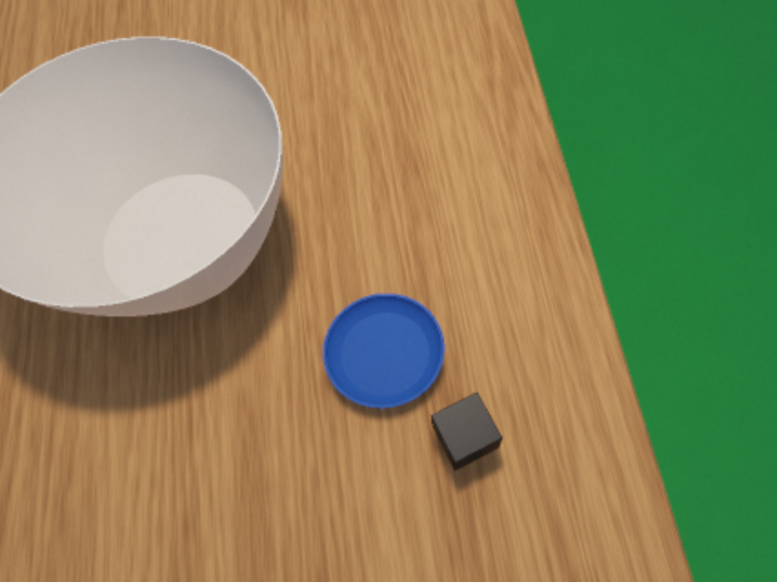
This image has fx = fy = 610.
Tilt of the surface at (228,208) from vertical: 90°
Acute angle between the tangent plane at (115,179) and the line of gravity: 30°
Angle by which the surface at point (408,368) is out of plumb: 90°
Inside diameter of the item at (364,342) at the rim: 6.8 centimeters
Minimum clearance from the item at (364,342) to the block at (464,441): 1.7 centimeters
